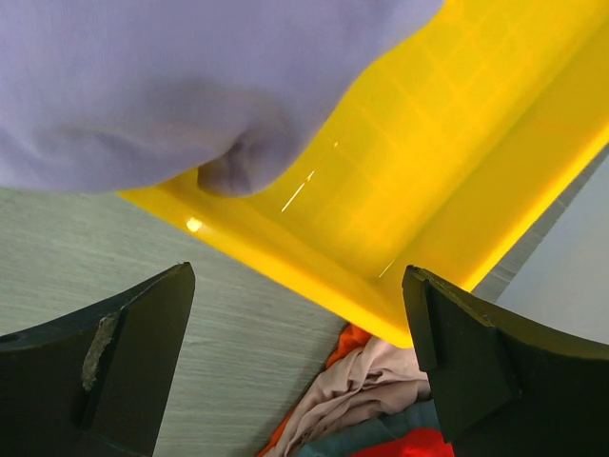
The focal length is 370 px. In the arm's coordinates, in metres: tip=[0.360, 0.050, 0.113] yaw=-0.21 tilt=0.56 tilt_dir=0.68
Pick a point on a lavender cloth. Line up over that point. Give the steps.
Lavender cloth: at (172, 86)
Going straight down, the gripper lands at: (247, 200)
Gap right in the picture ≈ -0.038 m
Gap up in the picture ≈ 0.071 m
Picture right, in the arm's axes = (cos(yaw), sin(yaw)) = (cos(-0.21), sin(-0.21)) = (0.978, -0.208)
Picture up, in the arm's axes = (-sin(yaw), cos(yaw)) = (0.208, 0.978)
Move = gap right × picture right + gap up × picture up = -0.038 × (0.978, -0.208) + 0.071 × (0.208, 0.978) = (-0.022, 0.077) m
Target = tip + move = (0.360, 0.050) + (-0.022, 0.077) = (0.338, 0.127) m
Length of the move = √((-0.022)² + 0.077²) = 0.080 m
Lined up before moving (within 0.02 m)? 0.080 ≥ 0.02, so no
